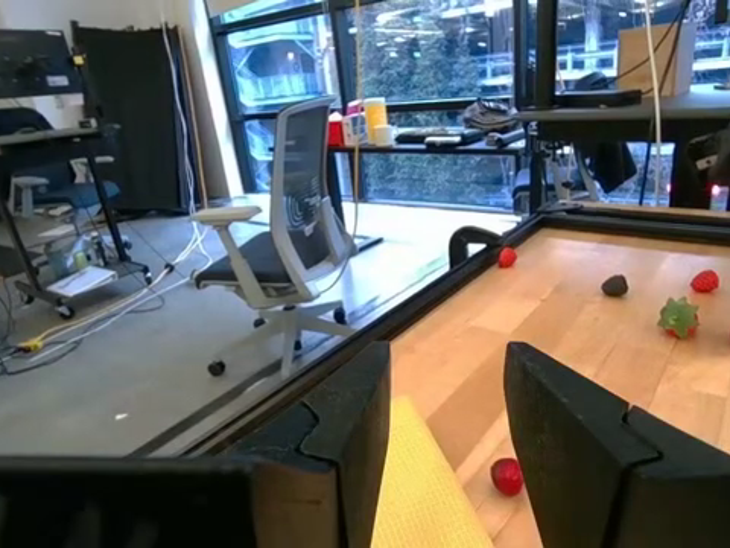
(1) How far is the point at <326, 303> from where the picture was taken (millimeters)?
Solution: around 2466 mm
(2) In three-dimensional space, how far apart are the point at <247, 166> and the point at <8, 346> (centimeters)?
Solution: around 261.7 cm
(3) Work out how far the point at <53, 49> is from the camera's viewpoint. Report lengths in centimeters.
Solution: around 326.6 cm
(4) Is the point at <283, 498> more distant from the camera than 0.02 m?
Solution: yes
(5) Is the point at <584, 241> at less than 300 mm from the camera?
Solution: no
